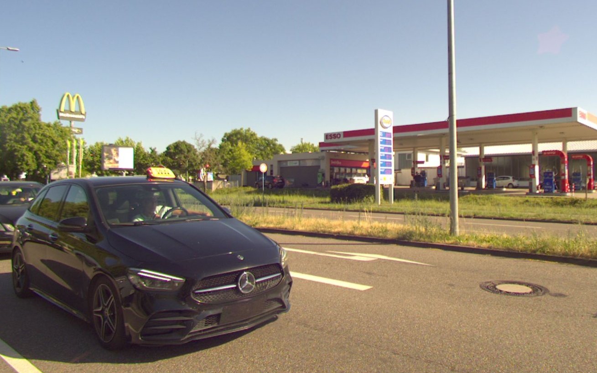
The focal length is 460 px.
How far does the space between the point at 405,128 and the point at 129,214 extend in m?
34.5

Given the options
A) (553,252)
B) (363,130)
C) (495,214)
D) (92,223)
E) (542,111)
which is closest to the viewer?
(92,223)

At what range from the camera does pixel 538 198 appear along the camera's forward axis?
28.9 meters

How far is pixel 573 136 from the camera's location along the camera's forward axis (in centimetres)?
3912

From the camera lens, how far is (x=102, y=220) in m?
4.66

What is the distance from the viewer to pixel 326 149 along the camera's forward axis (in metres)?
54.3

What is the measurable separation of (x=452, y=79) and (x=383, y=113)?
72.0 ft

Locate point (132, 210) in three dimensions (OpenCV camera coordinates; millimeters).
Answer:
(-2448, 337, 6935)

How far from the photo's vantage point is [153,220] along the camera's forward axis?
570 centimetres

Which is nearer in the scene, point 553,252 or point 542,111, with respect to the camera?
point 553,252

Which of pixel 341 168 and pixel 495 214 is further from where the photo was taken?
pixel 341 168

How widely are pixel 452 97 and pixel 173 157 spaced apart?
6773 centimetres

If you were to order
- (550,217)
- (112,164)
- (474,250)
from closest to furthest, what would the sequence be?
1. (474,250)
2. (550,217)
3. (112,164)

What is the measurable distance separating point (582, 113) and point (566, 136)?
1026cm

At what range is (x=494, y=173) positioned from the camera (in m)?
45.5

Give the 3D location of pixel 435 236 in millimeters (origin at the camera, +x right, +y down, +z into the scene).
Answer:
(2974, 1049, 9711)

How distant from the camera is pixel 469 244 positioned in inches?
353

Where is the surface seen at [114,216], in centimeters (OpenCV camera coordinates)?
(-218, 35, 560)

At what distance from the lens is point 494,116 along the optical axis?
3337cm

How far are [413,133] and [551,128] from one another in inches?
418

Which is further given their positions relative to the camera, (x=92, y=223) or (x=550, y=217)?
(x=550, y=217)

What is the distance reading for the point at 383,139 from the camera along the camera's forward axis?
3116cm

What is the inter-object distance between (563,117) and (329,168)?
29.1 meters
